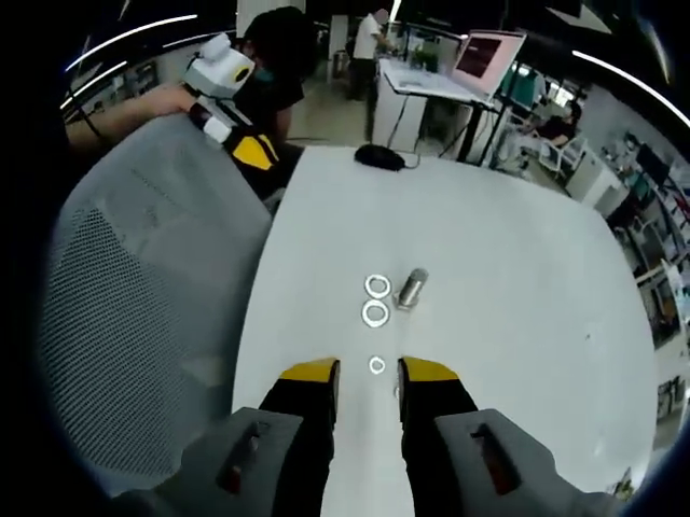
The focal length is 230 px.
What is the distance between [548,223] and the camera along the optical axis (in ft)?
1.434

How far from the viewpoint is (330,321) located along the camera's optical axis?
26.6cm

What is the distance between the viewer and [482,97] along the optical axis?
0.413 metres

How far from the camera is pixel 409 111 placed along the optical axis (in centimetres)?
173.0

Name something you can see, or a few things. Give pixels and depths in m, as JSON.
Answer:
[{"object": "small washer", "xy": [376, 365], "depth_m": 0.239}, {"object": "stud", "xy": [412, 288], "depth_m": 0.242}]

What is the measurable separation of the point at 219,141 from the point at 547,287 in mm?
561

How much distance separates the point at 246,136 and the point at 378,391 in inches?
13.05

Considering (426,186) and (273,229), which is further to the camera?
(426,186)

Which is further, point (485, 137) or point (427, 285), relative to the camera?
point (485, 137)

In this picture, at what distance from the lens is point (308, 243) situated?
33.2cm

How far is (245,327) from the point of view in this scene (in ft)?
0.815

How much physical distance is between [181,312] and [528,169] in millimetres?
3570

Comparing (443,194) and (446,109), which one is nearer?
(443,194)

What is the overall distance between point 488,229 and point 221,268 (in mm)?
453

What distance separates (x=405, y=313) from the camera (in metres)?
0.279

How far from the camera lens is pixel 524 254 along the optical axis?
36.1cm

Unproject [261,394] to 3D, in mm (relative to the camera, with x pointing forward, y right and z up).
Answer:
(204, -111, -154)

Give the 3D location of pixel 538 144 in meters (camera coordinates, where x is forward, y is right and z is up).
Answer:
(1.403, 1.606, 1.020)
